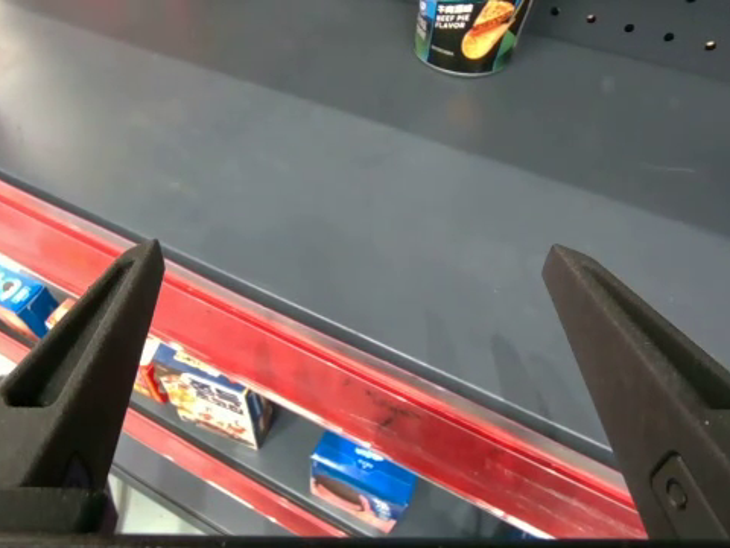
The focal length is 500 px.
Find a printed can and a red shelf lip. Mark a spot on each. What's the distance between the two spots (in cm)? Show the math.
Printed can: pixel (467, 29), depth ≈ 32.4 cm
Red shelf lip: pixel (531, 481), depth ≈ 20.2 cm
Difference in the image plane ≈ 24.6 cm
Depth difference = 32.4 − 20.2 = 12.2 cm
Total distance = √(difference in the image plane² + depth difference²) = √(24.6² + 12.2²) = 27.5 cm
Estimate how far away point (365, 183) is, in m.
0.281
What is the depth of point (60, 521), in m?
0.060
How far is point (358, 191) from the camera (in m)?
0.277
